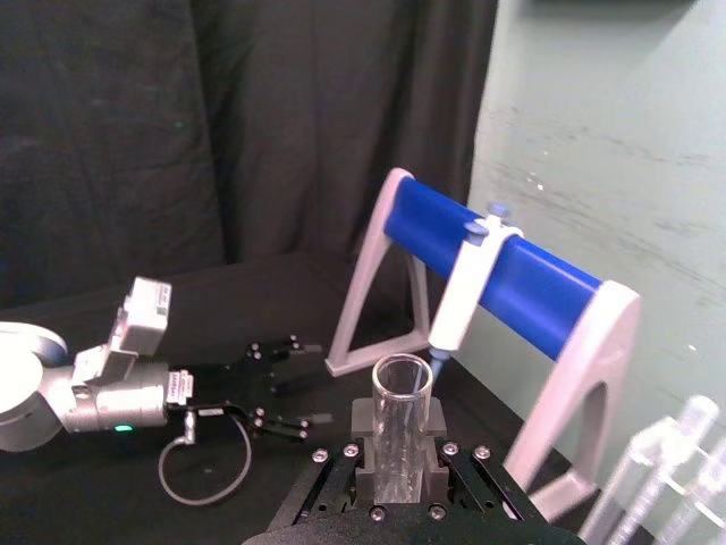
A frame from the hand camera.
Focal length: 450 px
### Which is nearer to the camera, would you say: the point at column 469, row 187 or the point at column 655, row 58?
the point at column 655, row 58

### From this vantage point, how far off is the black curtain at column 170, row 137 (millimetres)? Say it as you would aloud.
six hundred seventy-eight millimetres

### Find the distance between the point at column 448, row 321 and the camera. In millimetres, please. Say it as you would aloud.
three hundred ninety-nine millimetres

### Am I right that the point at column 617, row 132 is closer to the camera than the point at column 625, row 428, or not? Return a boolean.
true

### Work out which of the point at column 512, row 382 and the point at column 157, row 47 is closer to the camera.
the point at column 157, row 47

